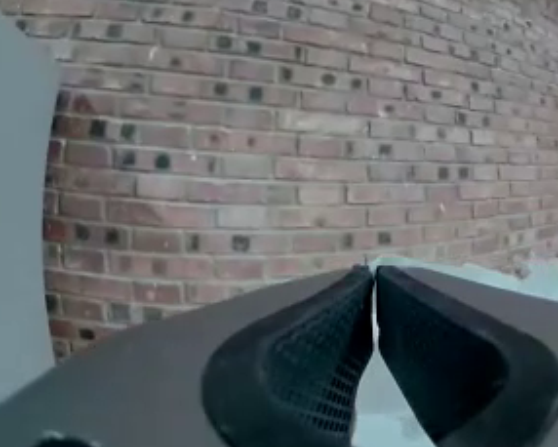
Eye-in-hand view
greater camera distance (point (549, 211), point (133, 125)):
point (549, 211)
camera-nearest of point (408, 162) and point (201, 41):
point (201, 41)
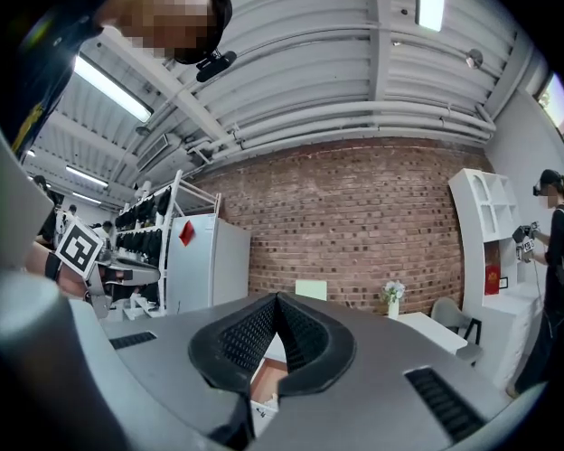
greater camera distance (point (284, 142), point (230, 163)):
point (230, 163)
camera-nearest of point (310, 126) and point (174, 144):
point (310, 126)
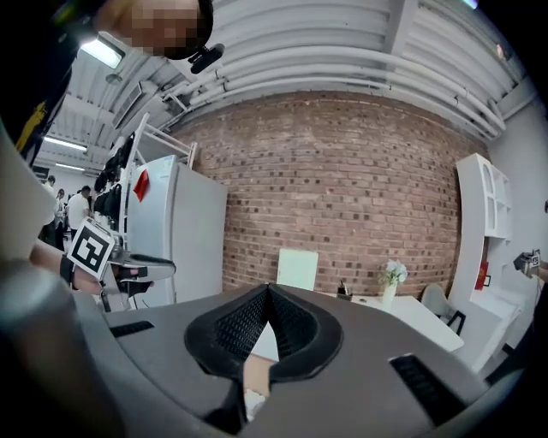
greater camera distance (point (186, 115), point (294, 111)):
point (186, 115)
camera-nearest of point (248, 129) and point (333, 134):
point (333, 134)
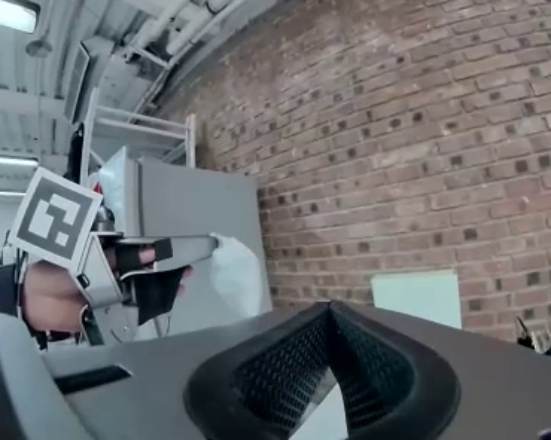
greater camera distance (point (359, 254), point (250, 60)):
point (250, 60)
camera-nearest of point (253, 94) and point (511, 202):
point (511, 202)
